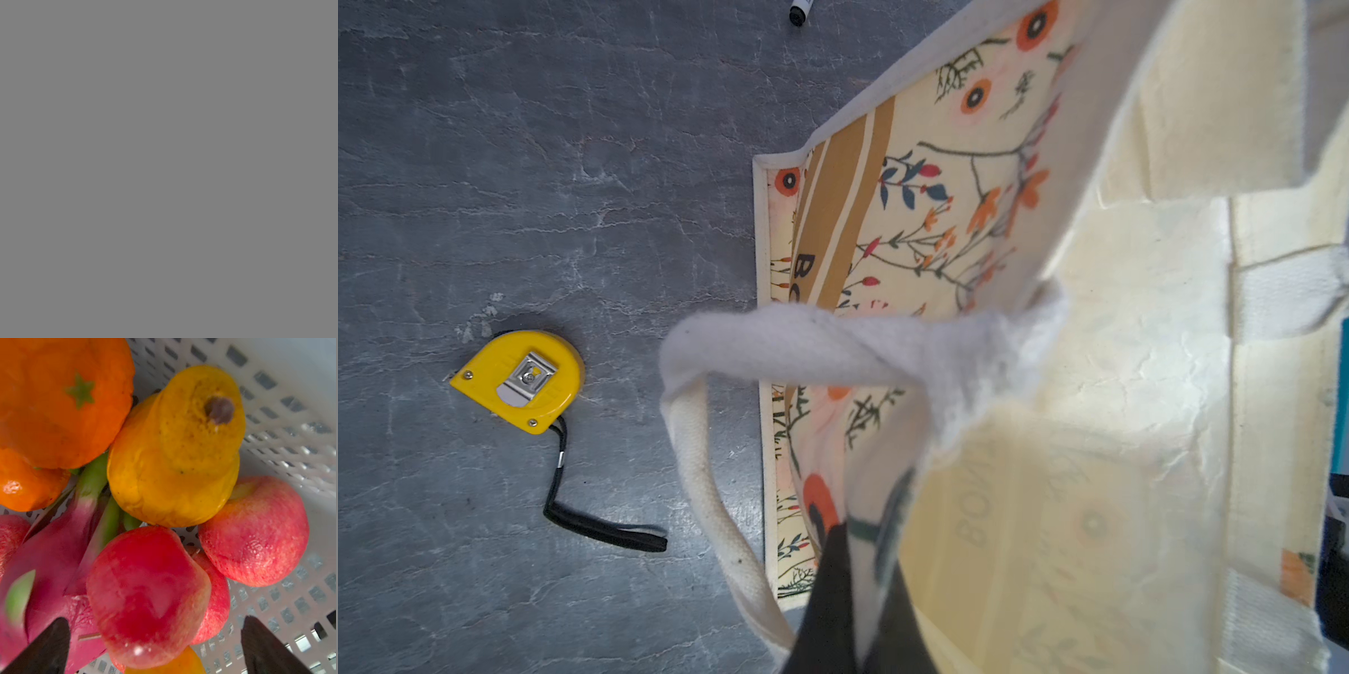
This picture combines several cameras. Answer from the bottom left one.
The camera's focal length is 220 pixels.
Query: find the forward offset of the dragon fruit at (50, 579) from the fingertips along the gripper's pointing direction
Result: approx. 3.0 centimetres
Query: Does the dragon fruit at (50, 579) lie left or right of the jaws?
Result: left
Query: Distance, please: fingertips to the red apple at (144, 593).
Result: approx. 1.9 centimetres
